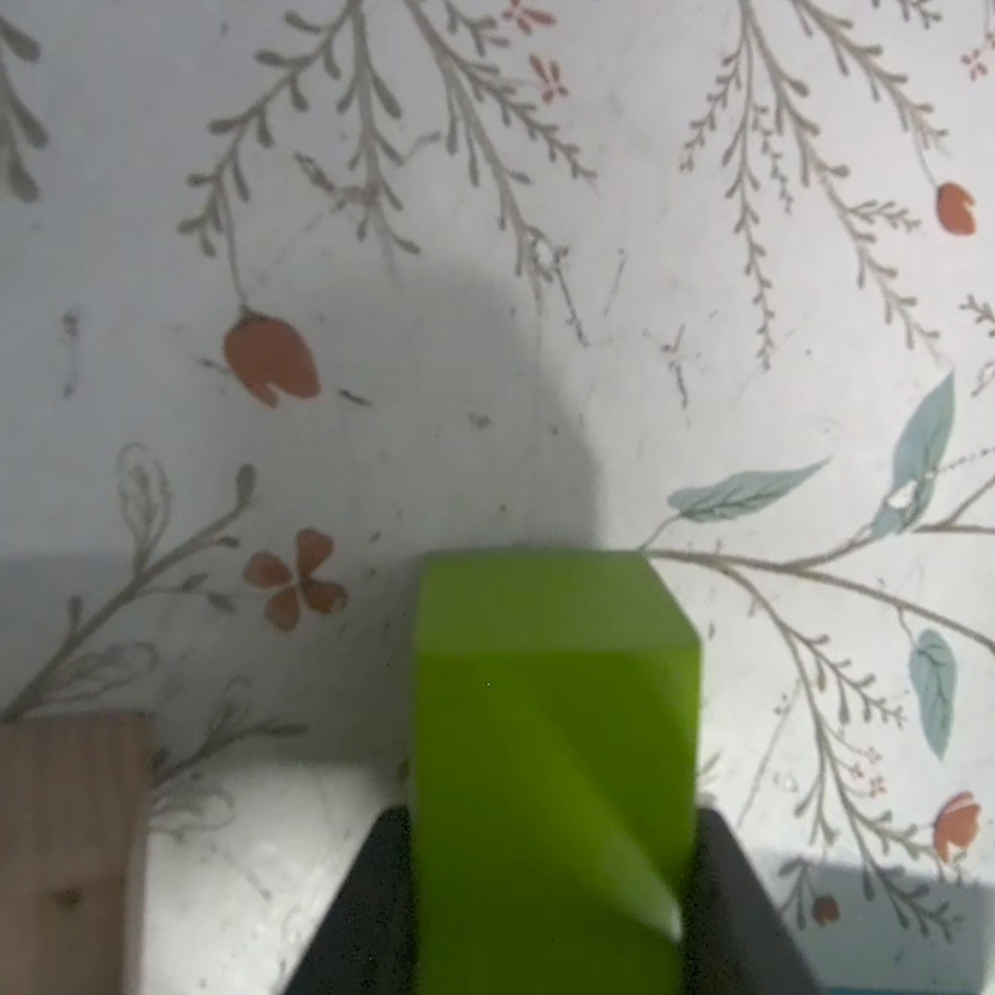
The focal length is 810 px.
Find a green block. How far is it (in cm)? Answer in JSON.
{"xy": [597, 921], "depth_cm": 8.1}
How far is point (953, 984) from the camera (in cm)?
15.1
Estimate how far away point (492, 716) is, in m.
0.08
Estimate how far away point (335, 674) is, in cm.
10.2
